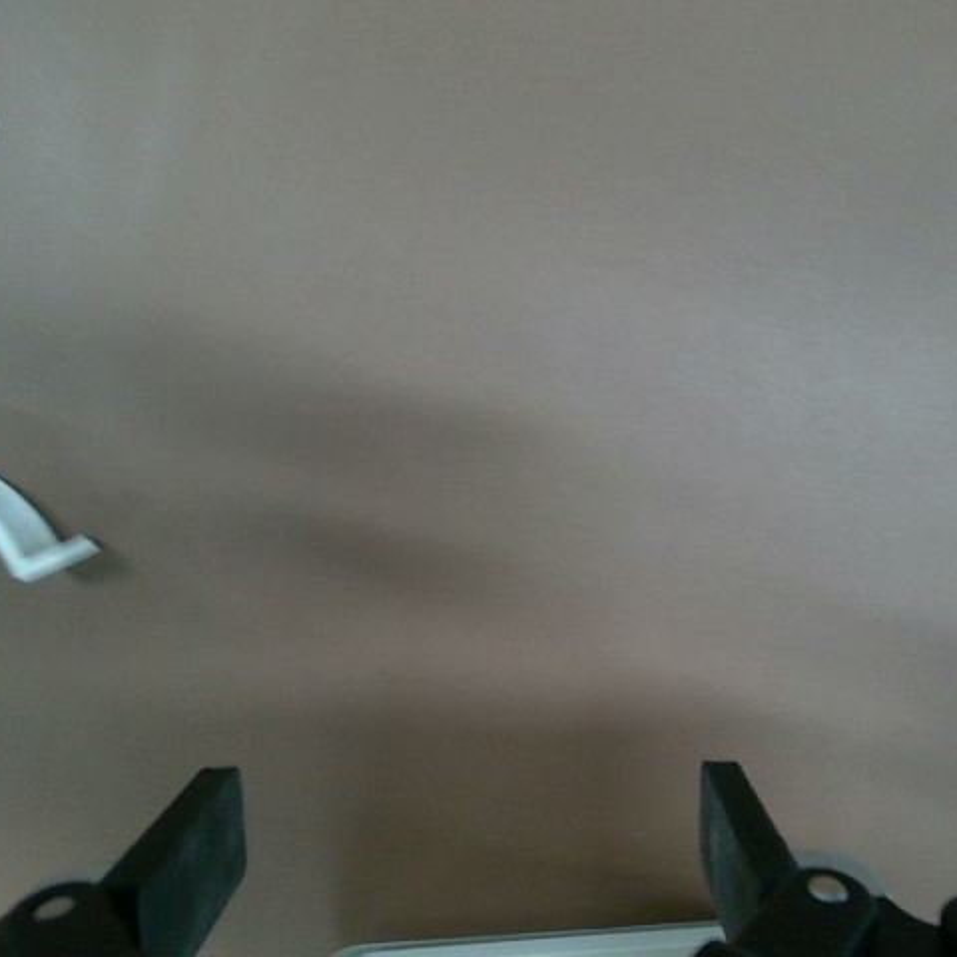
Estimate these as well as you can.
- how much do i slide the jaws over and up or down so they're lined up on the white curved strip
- 8.9 in to the left; 1.0 in up.
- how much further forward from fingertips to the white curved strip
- 7.7 in.
